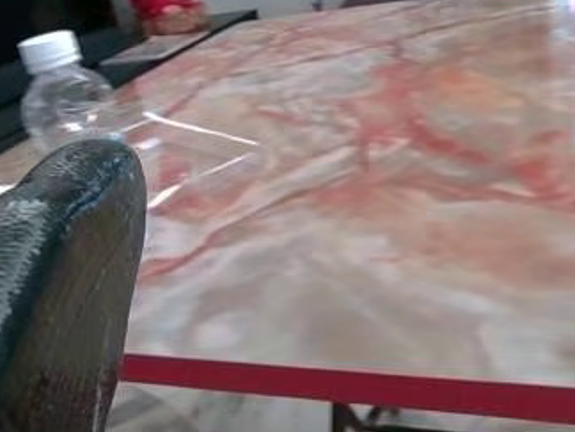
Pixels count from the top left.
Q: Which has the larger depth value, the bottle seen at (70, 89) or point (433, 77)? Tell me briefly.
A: Of the two, the bottle seen at (70, 89) and point (433, 77), the farther is point (433, 77).
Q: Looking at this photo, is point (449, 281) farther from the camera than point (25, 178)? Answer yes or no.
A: Yes.
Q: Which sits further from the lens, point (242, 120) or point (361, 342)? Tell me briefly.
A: Of the pair point (361, 342) and point (242, 120), the one farther out is point (242, 120).
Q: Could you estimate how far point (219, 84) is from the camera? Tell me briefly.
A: Measured from the camera, point (219, 84) is 82.6 cm away.
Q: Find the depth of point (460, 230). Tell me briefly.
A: The range from the camera to point (460, 230) is 40.4 cm.
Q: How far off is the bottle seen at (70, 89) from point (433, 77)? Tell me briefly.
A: The direct distance between point (433, 77) and the bottle seen at (70, 89) works out to 37.8 cm.
